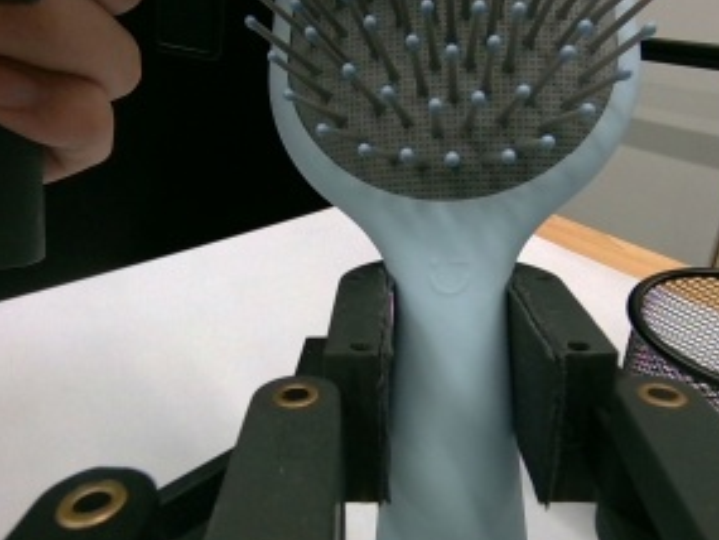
distance camera the point at (97, 97)
[mm] -> 153 millimetres
How far into the scene is the unlabelled hairbrush at pixel (452, 286), counting from the camera, in mm? -> 92 millimetres
Is the point at (611, 422) or the point at (493, 283) the nearer one? -> the point at (611, 422)
The point at (74, 468) nearer to the lens than the point at (203, 397)? Reply YES or NO. -> YES
Nearer to camera: the point at (619, 513), or the point at (705, 26)? -> the point at (619, 513)
